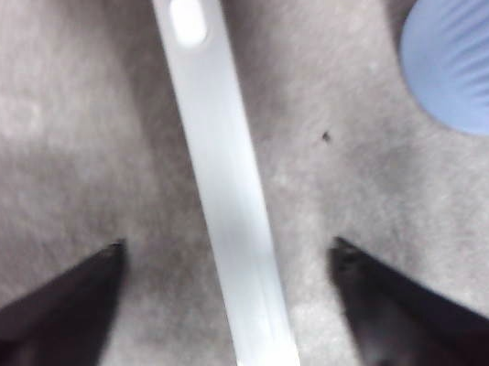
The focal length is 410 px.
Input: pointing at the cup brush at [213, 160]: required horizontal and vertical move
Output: 4 mm left, 31 mm up
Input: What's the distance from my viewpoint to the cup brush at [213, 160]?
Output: roughly 123 mm
